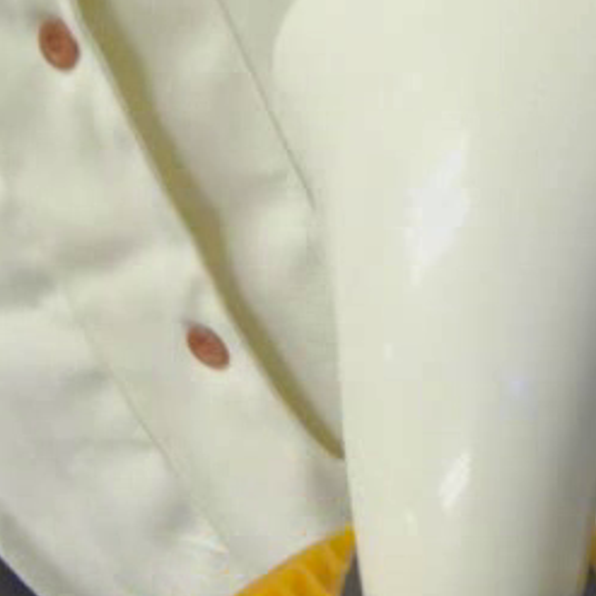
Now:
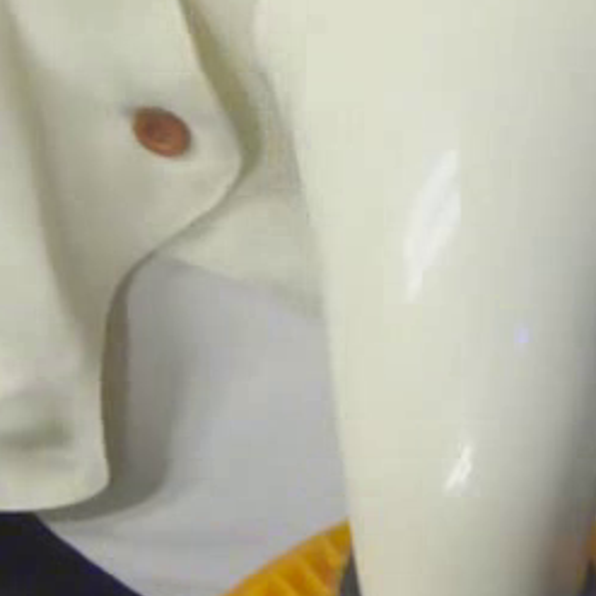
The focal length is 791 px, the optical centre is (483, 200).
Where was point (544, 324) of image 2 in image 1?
moved
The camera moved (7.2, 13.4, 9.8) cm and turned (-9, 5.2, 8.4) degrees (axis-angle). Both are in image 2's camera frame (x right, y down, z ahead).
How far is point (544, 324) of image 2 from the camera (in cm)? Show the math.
Match in image 1: it moved, so can't triangulate
Estimated depth ≈ 10.0 cm
